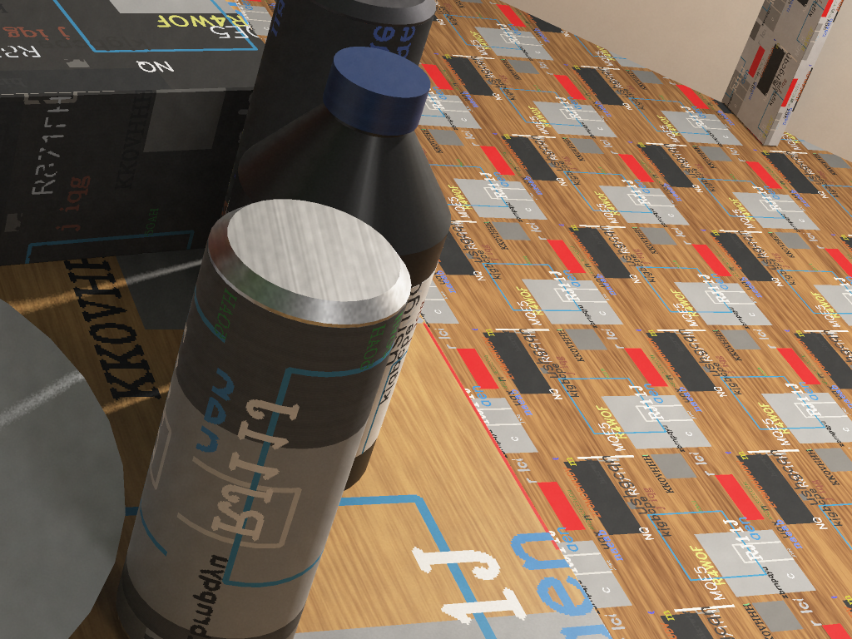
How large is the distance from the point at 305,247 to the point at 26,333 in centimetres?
16.5

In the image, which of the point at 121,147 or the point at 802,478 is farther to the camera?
the point at 802,478

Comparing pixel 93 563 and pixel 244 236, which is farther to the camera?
pixel 93 563

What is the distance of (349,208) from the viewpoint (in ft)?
1.683

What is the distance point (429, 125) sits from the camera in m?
2.743

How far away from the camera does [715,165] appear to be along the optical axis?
2.919 meters

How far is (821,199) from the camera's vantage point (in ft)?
9.617

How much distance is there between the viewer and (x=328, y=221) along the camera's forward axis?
45.2 centimetres

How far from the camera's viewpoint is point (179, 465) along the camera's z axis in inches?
17.94

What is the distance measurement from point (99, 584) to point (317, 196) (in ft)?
0.420

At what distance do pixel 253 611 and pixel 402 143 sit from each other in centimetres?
14.5

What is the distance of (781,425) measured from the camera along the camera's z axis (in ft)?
7.611

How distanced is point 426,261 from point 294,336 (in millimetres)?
115

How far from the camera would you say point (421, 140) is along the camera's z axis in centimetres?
269.3

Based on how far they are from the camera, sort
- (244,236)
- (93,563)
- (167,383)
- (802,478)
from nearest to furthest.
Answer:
(244,236)
(93,563)
(167,383)
(802,478)

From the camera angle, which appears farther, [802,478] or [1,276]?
[802,478]

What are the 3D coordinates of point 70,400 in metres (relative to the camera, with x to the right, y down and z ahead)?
(-0.112, 0.026, 0.548)

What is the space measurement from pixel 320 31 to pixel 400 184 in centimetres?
8.3

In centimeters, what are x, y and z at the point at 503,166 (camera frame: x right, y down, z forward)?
(12.1, -23.7, 269.9)

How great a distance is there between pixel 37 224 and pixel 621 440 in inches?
63.79

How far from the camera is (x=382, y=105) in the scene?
507 mm

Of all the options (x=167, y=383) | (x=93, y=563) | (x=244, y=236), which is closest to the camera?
(x=244, y=236)

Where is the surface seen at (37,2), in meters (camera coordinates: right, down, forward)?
(-0.143, -0.117, 0.643)
